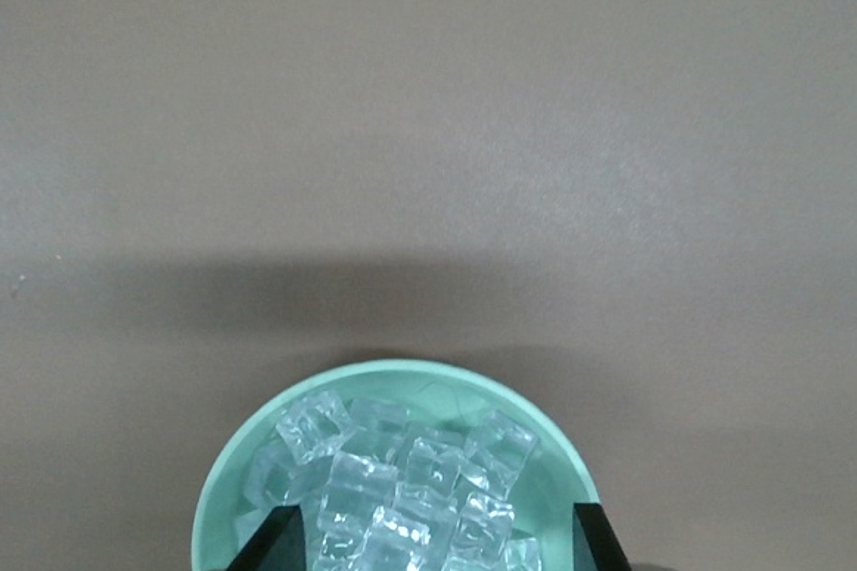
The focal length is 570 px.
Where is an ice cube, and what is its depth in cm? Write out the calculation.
Location: (487, 517)
Opposite edges: (473, 560), (494, 499)
Apparent size = sqrt((494 - 473)^2 + (560 - 499)^2) = 65 px
Real size: about 2.5 cm
Depth = focal length * real size / apparent size = 570 * 2.5 / 65 = 21.9 cm
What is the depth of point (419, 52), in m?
0.214
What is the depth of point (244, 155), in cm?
21.7
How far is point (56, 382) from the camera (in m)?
0.226
